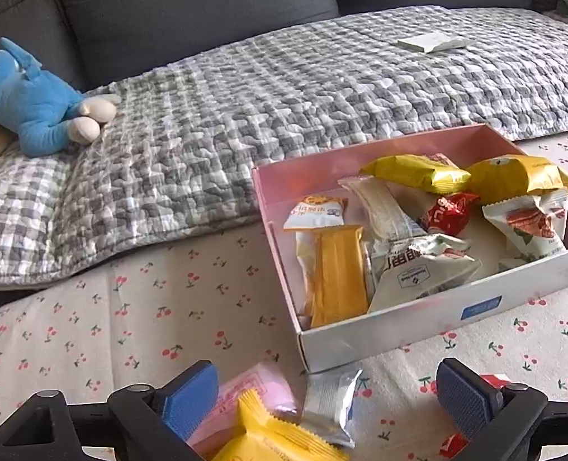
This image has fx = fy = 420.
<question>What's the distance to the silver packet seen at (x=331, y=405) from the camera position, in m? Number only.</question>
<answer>0.235</answer>
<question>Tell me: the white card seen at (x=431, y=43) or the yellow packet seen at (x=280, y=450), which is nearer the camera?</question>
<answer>yellow packet</answer>
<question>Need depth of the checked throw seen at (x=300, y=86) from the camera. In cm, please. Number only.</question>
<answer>50.1</answer>
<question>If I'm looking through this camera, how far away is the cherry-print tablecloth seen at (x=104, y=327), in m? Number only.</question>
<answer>0.343</answer>
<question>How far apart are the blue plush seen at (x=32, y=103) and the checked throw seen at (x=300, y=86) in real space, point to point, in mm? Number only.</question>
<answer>440</answer>
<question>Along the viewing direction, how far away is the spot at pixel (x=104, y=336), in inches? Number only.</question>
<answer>13.1</answer>
